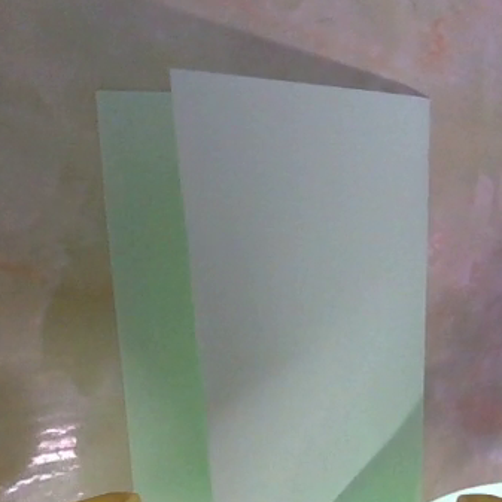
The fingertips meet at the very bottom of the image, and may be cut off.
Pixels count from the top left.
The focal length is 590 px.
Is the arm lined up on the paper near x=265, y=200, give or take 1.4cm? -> No
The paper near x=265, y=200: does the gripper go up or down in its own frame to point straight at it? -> Up
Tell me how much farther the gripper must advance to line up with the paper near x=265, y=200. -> 0.048m
